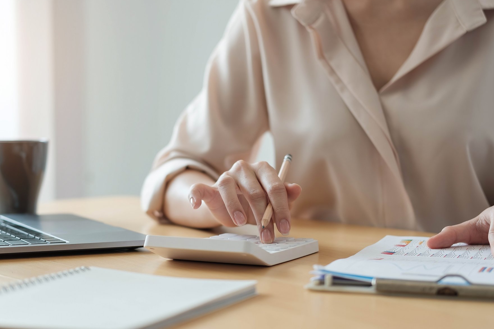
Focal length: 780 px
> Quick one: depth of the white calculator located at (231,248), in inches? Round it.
30 in
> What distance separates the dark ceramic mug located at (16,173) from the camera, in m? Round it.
1.09 m
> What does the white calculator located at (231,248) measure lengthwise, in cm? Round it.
17 cm
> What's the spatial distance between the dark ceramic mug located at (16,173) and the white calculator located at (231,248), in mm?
451 mm
